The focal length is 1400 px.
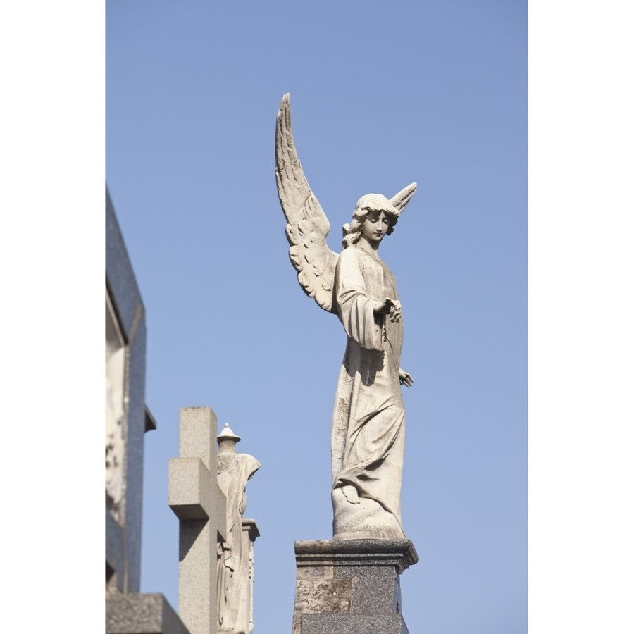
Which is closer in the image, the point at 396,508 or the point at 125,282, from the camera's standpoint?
the point at 125,282

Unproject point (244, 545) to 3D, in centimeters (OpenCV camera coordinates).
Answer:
(-57, 182, 1117)

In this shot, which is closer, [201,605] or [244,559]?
[201,605]

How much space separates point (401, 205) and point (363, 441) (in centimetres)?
193

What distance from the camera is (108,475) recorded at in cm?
364

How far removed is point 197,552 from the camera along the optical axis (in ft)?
21.5

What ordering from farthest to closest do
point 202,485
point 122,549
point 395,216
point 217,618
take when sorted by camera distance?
1. point 395,216
2. point 217,618
3. point 202,485
4. point 122,549

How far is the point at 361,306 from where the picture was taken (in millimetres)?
9938

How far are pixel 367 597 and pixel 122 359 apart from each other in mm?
5987

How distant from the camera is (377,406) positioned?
10.1 meters

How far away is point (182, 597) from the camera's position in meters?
6.55

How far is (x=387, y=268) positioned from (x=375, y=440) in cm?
132

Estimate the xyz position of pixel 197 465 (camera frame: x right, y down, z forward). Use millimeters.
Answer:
(-525, 655, 6172)

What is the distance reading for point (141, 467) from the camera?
3979mm

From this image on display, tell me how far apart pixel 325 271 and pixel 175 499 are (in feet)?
14.7

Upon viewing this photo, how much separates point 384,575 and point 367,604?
0.77 feet

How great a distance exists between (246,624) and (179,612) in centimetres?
448

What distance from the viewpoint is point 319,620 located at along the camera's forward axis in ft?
29.8

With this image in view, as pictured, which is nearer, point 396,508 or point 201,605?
point 201,605

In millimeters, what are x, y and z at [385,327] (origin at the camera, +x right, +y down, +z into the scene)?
(492, 78, 10055)

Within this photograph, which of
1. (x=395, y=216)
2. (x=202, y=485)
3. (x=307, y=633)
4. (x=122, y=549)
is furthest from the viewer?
(x=395, y=216)

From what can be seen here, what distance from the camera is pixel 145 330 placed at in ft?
13.0

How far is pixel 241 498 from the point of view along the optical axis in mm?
10672
